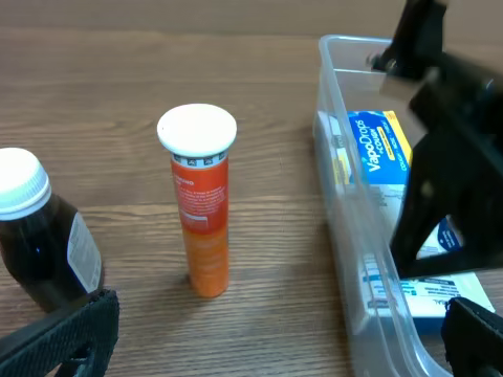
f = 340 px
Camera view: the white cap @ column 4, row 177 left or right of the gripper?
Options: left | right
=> left
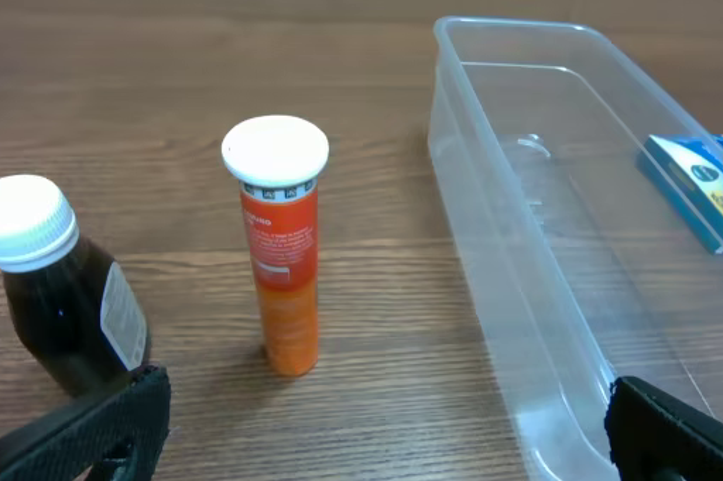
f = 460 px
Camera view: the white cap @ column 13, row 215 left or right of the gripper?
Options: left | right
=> left
